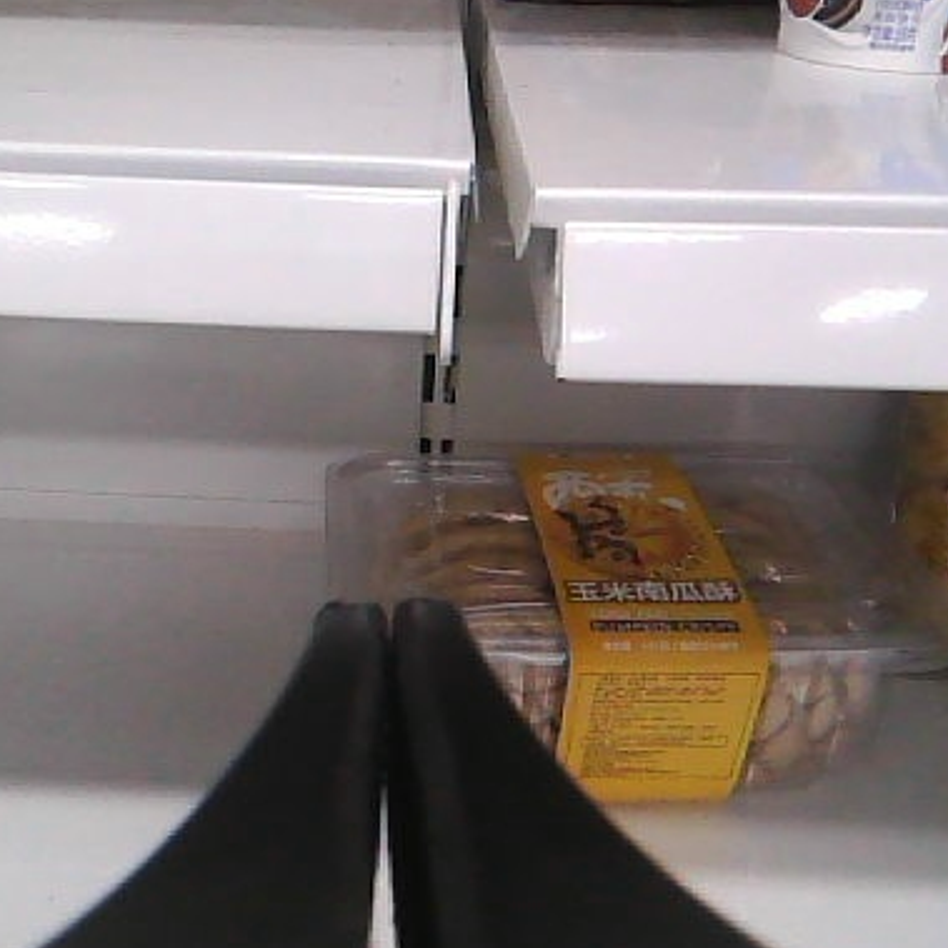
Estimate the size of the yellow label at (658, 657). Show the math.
True size: about 15.5 cm
Opposite edges: (629, 453), (678, 797)
Size in the image = sqrt((678 - 629)^2 + (797 - 453)^2) = 347 px
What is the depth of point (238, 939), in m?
0.064
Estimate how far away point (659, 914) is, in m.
0.068
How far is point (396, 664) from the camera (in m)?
0.100
